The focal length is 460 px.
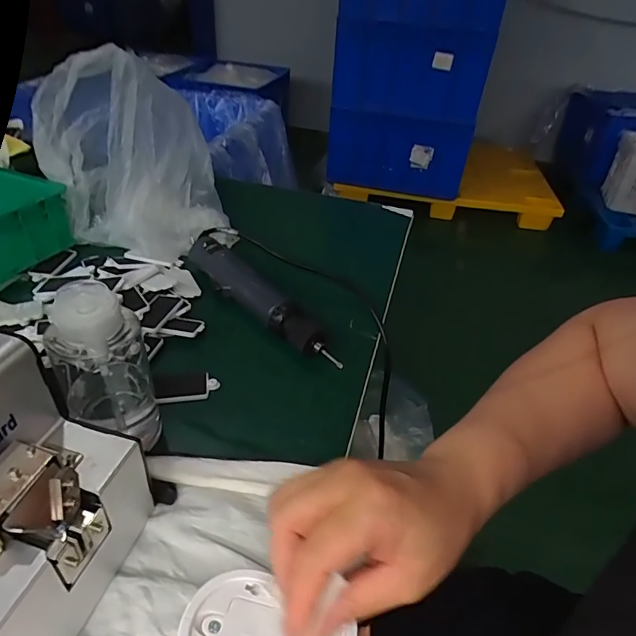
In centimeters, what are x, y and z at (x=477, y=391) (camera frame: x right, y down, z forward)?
(55.9, 25.9, 162.5)

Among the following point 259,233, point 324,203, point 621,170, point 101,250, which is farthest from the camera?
point 621,170

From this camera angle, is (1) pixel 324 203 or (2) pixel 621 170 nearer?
(1) pixel 324 203

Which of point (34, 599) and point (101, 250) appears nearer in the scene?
point (34, 599)

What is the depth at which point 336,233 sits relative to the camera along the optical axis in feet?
2.88

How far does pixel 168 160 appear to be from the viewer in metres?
0.57

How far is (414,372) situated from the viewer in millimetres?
1623

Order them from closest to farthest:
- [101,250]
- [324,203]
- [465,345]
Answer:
[101,250] < [324,203] < [465,345]

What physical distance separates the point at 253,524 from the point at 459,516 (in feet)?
0.50

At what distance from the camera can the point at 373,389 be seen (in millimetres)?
1051

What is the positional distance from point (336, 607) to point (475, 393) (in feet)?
4.91

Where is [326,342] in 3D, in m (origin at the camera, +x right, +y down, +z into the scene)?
(0.009, 0.024, 0.463)

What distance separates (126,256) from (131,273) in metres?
0.04

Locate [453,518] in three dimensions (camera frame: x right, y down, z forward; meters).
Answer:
(0.072, 0.107, 0.247)

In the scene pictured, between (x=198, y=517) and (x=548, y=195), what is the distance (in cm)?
240.7

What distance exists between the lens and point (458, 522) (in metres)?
0.25

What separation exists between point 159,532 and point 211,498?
0.04 metres

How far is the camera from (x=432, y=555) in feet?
0.77

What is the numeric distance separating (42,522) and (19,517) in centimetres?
1.1

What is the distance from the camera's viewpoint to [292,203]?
84.9 cm

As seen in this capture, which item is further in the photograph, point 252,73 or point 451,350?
point 252,73

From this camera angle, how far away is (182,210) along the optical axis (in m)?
0.62

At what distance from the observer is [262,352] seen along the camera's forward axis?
1.573 ft
